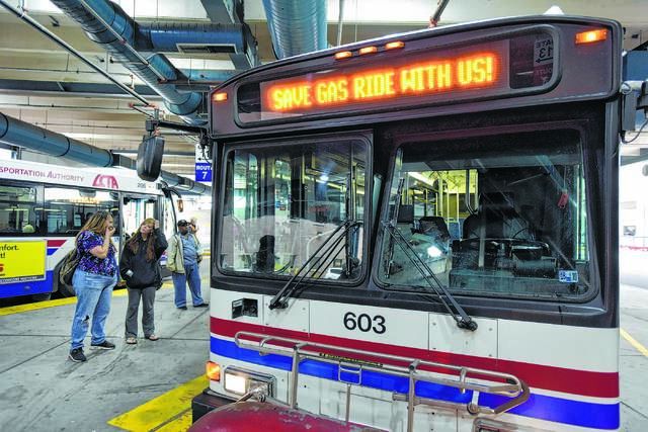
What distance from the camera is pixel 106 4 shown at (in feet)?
17.3

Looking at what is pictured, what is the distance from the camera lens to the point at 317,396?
7.82 ft

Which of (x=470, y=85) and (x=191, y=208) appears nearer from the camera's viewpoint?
(x=470, y=85)

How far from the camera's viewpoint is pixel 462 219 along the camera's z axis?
2.55 m

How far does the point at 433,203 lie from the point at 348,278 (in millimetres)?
702

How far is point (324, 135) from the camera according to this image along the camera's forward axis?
2.54 meters

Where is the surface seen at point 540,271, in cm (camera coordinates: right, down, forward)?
(108, 28, 210)

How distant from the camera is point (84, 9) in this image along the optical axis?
4.96 meters

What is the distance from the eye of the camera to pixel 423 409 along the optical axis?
212cm

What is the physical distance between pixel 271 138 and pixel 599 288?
1.96m

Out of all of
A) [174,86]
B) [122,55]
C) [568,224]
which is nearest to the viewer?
[568,224]

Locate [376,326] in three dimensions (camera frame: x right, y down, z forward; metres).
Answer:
(0.28, 0.59, 2.25)

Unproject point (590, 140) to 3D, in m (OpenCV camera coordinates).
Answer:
(1.25, -0.36, 1.97)

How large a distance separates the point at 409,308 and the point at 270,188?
49.0 inches

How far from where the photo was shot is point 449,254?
2.38 m

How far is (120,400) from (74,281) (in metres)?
1.73

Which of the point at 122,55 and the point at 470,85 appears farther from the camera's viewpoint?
the point at 122,55

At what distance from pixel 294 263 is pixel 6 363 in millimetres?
4888

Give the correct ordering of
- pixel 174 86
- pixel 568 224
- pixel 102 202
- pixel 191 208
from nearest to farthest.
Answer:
pixel 568 224, pixel 174 86, pixel 102 202, pixel 191 208

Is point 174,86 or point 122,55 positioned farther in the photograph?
point 174,86

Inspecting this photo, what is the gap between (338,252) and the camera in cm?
245

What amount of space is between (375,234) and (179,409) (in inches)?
117

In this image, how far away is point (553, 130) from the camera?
2061 millimetres
